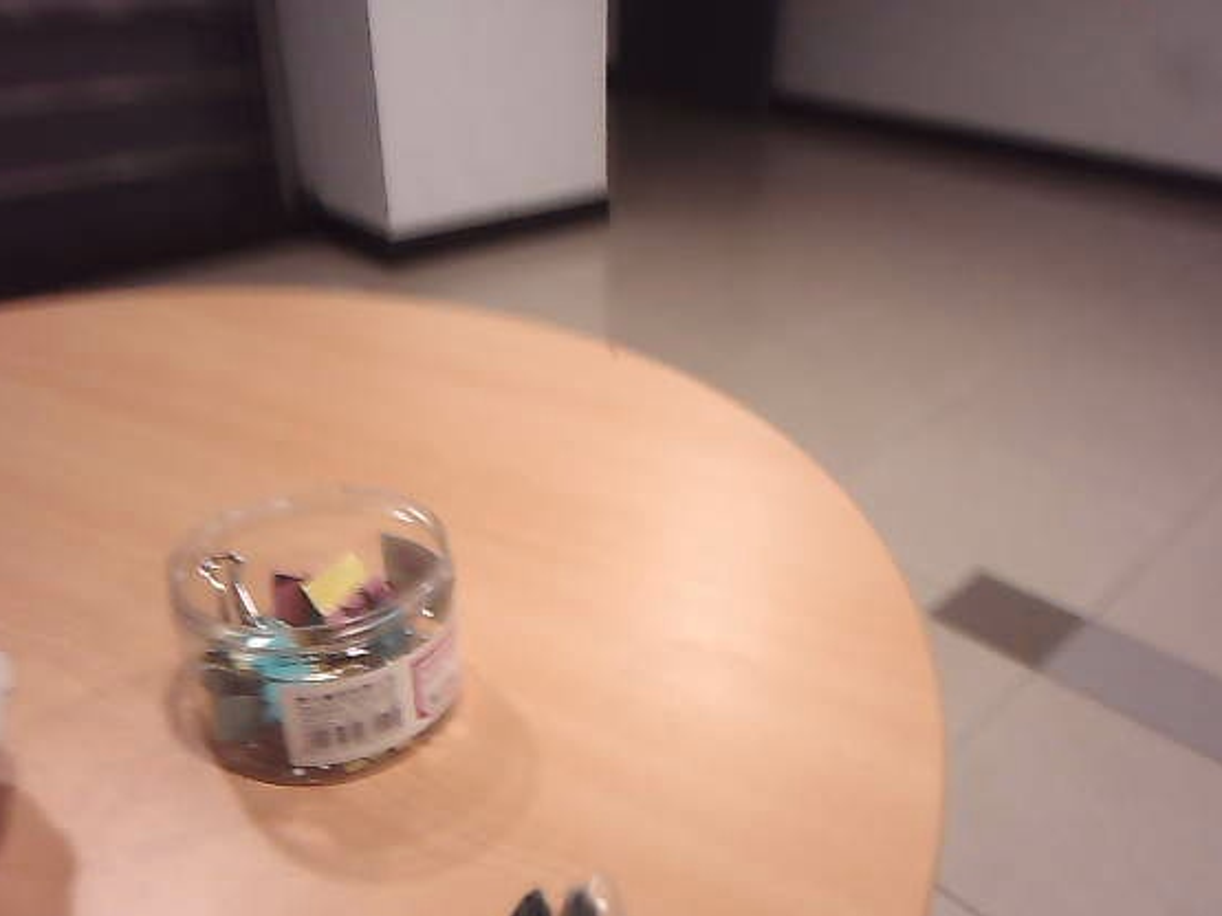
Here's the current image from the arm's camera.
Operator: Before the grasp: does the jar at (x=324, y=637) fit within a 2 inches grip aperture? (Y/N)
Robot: N
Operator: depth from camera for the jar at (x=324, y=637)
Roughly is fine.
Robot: About 13 inches from the camera.
